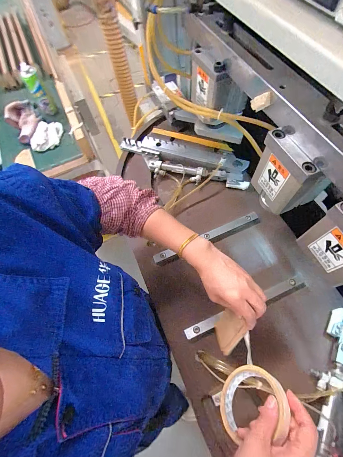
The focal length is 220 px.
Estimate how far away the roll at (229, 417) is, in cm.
29.9
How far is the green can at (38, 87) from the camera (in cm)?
87.2
